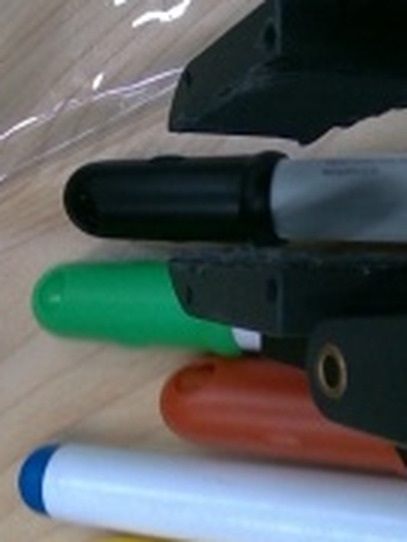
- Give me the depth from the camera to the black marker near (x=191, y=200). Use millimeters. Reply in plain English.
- The distance from the camera to the black marker near (x=191, y=200) is 118 millimeters.
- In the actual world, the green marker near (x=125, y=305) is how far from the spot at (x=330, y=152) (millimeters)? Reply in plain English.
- The estimated distance from the spot at (x=330, y=152) to the green marker near (x=125, y=305) is 48 millimeters.
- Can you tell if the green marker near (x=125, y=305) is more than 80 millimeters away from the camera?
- Yes.
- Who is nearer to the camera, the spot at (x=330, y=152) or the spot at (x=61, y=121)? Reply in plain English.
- In the comparison between the spot at (x=330, y=152) and the spot at (x=61, y=121), the closer to the camera is the spot at (x=330, y=152).
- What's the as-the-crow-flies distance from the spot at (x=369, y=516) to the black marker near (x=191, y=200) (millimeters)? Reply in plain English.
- Taking depth into account, the spot at (x=369, y=516) and the black marker near (x=191, y=200) are 59 millimeters apart.
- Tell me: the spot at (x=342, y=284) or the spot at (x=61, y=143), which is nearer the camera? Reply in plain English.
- Of the spot at (x=342, y=284) and the spot at (x=61, y=143), the shallower in depth is the spot at (x=342, y=284).
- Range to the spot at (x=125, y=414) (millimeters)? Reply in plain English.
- The distance between the lens and the spot at (x=125, y=414) is 138 millimeters.
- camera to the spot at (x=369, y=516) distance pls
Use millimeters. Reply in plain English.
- The spot at (x=369, y=516) has a depth from the camera of 102 millimeters.
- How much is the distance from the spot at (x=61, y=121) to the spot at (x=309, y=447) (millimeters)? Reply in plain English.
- The direct distance between the spot at (x=61, y=121) and the spot at (x=309, y=447) works out to 93 millimeters.
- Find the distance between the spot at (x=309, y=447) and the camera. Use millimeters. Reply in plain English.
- The distance from the camera to the spot at (x=309, y=447) is 108 millimeters.
